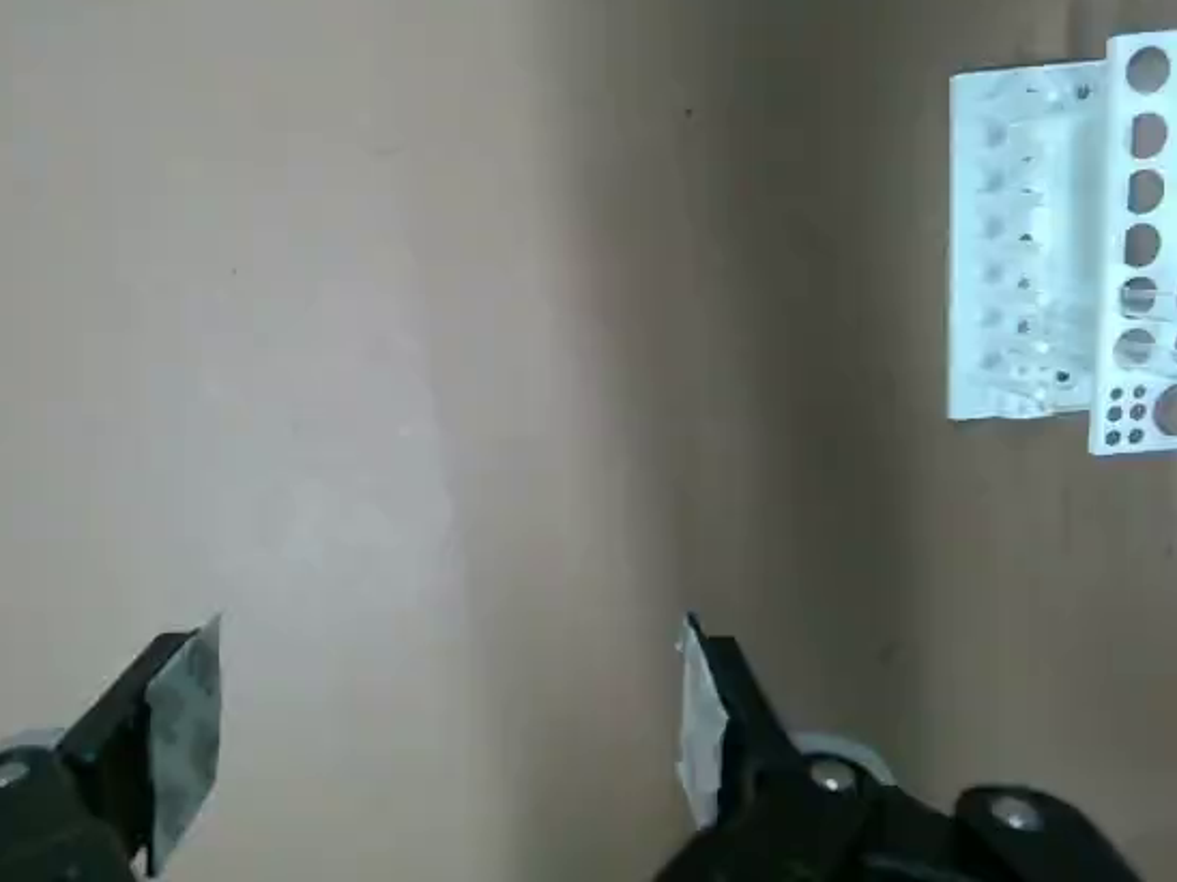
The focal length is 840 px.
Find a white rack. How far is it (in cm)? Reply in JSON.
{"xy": [1064, 258], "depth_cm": 51.1}
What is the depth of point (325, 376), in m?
0.54
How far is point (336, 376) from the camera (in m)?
0.54
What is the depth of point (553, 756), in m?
0.59
